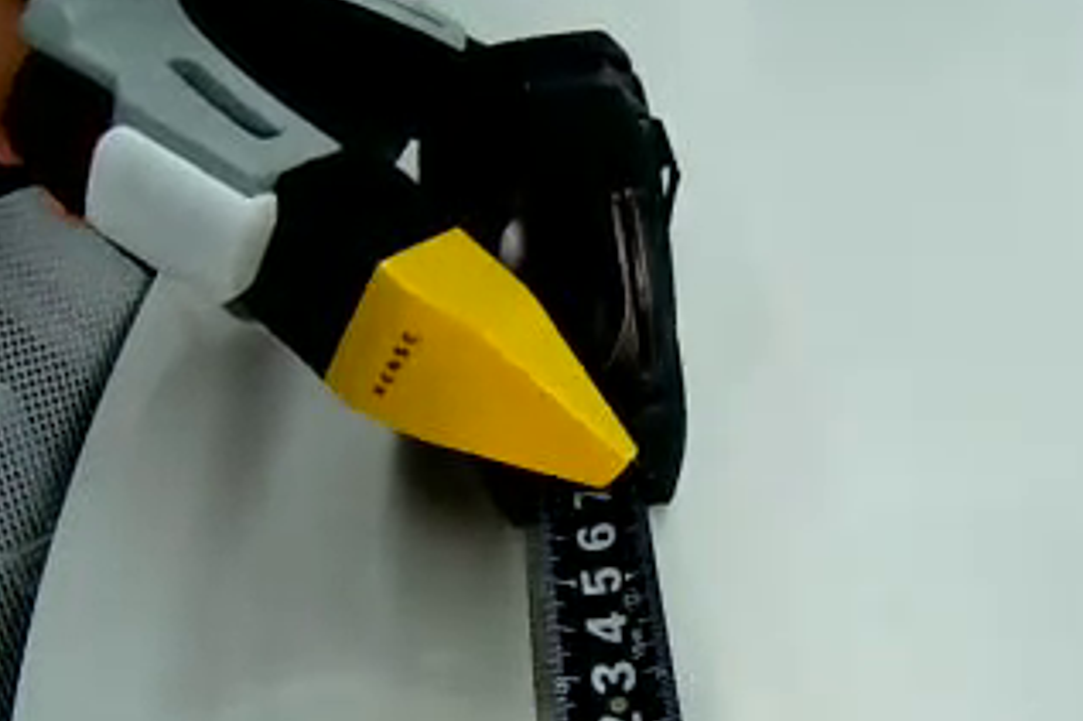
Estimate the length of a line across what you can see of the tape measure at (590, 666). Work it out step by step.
Physical size ≈ 2.3 cm
Edge pixels: (538, 675), (672, 653)
Size in the image = sqrt((672 - 538)^2 + (675 - 653)^2) = 136 px
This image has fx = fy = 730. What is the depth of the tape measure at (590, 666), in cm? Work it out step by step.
Distance = focal length * physical size / size in the image = 730 * 2.3 / 136 = 12.3 cm
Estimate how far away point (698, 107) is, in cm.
26.8
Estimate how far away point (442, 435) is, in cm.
11.3
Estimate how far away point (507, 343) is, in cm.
10.7
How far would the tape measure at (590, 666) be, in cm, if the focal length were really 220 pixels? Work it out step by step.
Distance = focal length * physical size / size in the image = 220 * 2.3 / 136 = 3.7 cm
